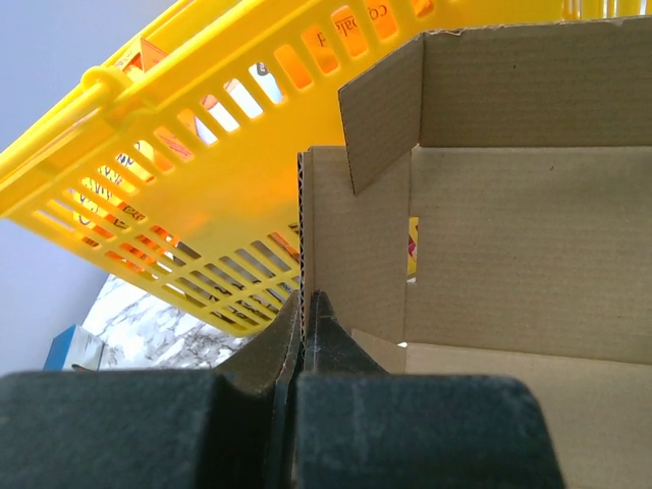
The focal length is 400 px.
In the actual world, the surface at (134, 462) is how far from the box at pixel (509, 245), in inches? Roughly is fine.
About 7 in, straight-line.
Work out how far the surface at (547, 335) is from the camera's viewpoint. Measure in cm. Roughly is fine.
Close to 17 cm.
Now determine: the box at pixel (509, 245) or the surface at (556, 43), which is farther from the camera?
The box at pixel (509, 245) is deeper.
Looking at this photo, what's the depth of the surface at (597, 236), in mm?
Maybe 163 mm.
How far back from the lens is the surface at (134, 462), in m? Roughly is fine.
Close to 0.03 m.
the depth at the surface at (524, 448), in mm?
Approximately 29 mm.
